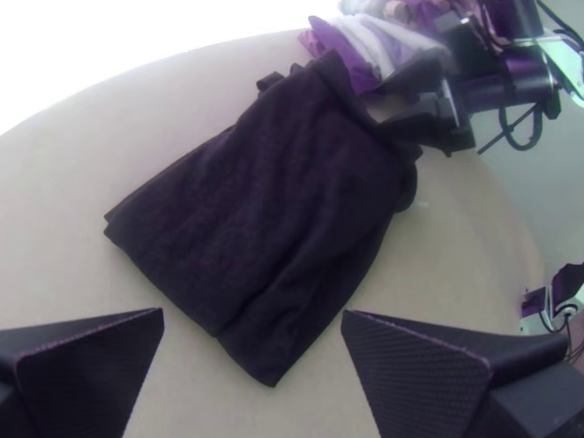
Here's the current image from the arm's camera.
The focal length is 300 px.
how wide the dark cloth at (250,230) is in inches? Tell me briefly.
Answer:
About 6.8 in, judging by the image.
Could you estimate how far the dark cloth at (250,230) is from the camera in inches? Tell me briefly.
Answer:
Around 8.2 in.
